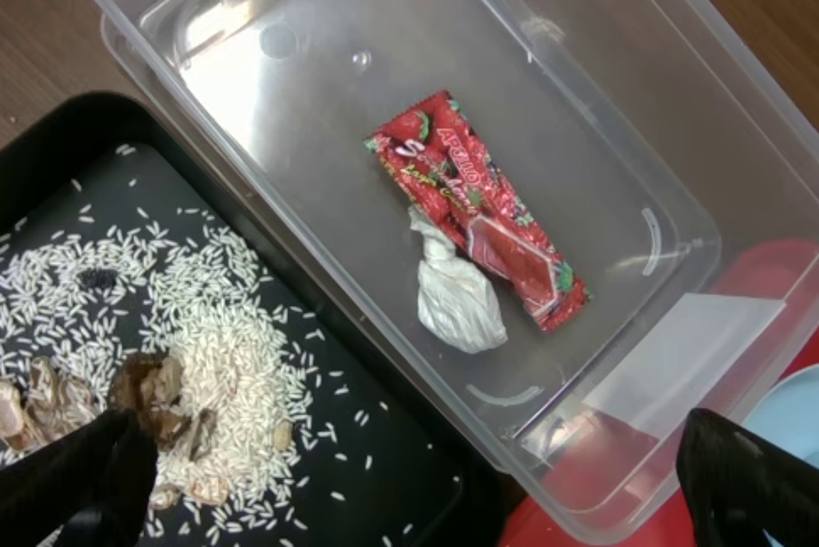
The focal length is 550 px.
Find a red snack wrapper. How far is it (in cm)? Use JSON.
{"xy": [428, 149], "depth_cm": 28.2}
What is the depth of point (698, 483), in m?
0.089
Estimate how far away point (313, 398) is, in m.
0.274
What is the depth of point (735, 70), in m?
0.234
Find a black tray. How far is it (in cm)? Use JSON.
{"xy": [437, 478], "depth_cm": 28.1}
